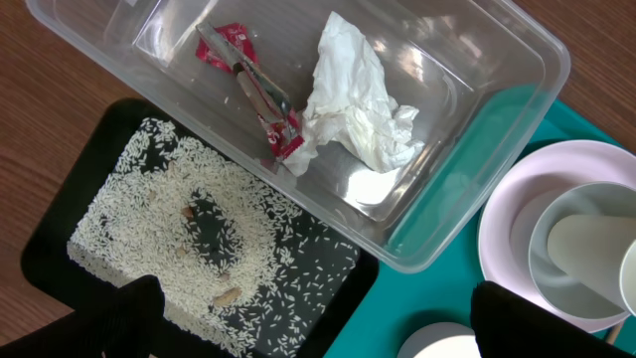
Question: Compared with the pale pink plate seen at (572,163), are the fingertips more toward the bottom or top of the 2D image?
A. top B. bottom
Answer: B

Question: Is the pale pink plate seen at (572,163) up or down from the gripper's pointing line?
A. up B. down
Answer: B

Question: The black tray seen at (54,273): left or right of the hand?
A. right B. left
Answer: B

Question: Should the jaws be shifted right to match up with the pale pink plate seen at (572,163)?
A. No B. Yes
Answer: B

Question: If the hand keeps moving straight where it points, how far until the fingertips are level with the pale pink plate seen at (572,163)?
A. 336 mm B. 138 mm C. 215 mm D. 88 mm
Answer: C

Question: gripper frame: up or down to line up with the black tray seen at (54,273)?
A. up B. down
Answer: B

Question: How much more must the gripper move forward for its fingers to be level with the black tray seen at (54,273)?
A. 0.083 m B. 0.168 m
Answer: B

